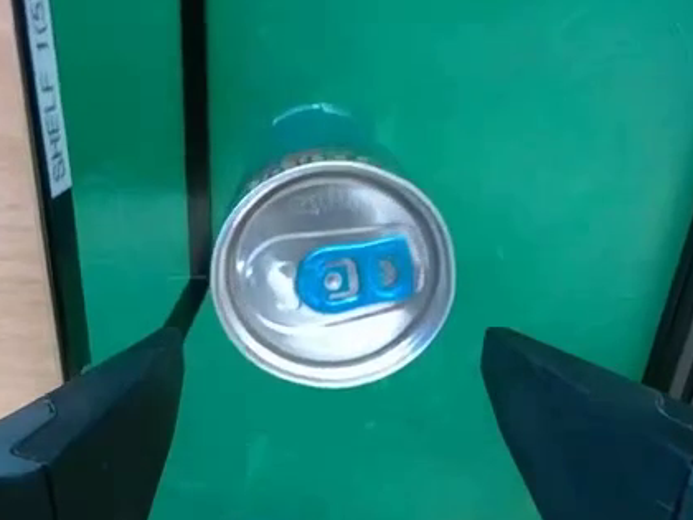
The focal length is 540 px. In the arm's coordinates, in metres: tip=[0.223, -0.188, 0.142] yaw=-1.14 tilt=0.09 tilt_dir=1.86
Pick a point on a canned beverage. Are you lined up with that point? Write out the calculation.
Canned beverage: at (334, 273)
Where the gripper would land: (349, 323)
Error right in the image ≈ -0.004 m
Error up in the image ≈ 0.013 m
Image right, in the arm's axes = (cos(yaw), sin(yaw)) = (cos(-1.14), sin(-1.14)) = (0.418, -0.909)
Image up, in the arm's axes = (-sin(yaw), cos(yaw)) = (0.909, 0.418)
Move = error right × image right + error up × image up = -0.004 × (0.418, -0.909) + 0.013 × (0.909, 0.418) = (0.010, 0.009) m
Goal = tip + move = (0.223, -0.188) + (0.010, 0.009) = (0.233, -0.179) m
Length of the move = √(0.010² + 0.009²) = 0.013 m
Lined up (within 0.02 m)? 0.013 < 0.02, so yes
